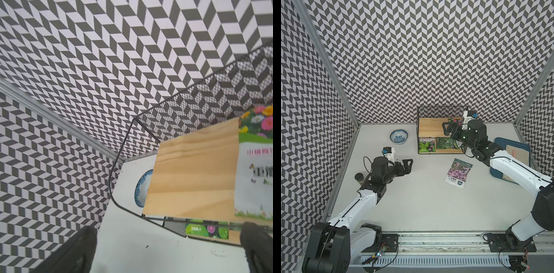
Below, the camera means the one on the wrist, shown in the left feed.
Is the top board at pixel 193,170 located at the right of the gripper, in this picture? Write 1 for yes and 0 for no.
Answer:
1
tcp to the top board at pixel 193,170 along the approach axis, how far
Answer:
5.2 inches
